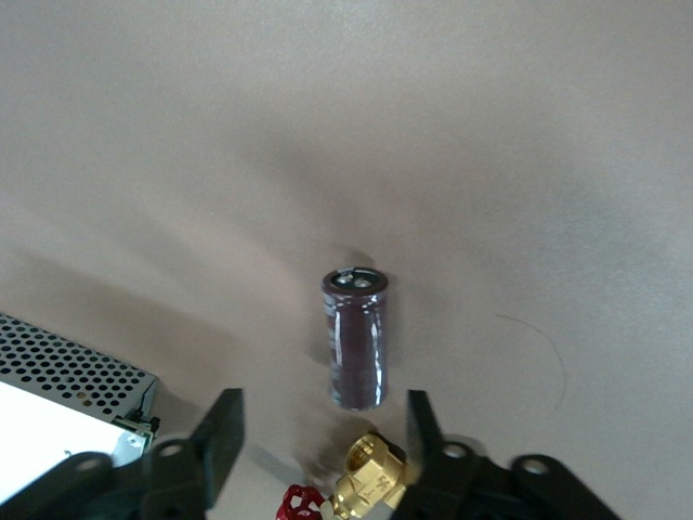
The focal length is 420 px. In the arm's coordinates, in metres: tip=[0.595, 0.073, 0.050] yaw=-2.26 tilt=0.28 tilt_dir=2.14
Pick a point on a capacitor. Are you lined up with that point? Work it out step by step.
Capacitor: at (356, 339)
Going straight down, the gripper lands at: (332, 378)
Offset right in the image ≈ 0.012 m
Offset up in the image ≈ 0.022 m
Image right, in the arm's axes = (cos(yaw), sin(yaw)) = (cos(-2.26), sin(-2.26)) = (-0.636, -0.772)
Image up, in the arm's axes = (-sin(yaw), cos(yaw)) = (0.772, -0.636)
Move = offset right * image right + offset up * image up = 0.012 * (-0.636, -0.772) + 0.022 * (0.772, -0.636) = (0.009, -0.023) m
New position = tip + move = (0.595, 0.073) + (0.009, -0.023) = (0.604, 0.050) m
Distance to move = sqrt(0.009^2 + (-0.023)^2) = 0.025 m
Lined up (within 0.02 m)? 0.025 >= 0.02, so no
